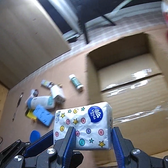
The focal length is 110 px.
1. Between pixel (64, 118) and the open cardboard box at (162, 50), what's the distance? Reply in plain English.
Straight-line distance, pixel (64, 118) to the open cardboard box at (162, 50): 0.22m.
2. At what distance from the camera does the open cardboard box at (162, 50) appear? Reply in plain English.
The camera sees the open cardboard box at (162, 50) at a depth of 0.18m.
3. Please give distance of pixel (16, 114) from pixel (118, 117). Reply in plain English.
Pixel (16, 114) and pixel (118, 117) are 0.49m apart.
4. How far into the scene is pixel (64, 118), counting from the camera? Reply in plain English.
The range from the camera to pixel (64, 118) is 0.14m.
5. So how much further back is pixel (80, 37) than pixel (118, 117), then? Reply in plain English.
The distance from the camera to pixel (80, 37) exceeds that to pixel (118, 117) by 0.28m.
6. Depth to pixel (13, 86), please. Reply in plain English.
Relative to the camera, pixel (13, 86) sits at a depth of 0.68m.
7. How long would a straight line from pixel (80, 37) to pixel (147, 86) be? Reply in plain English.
Pixel (147, 86) lies at a distance from pixel (80, 37) of about 0.39m.
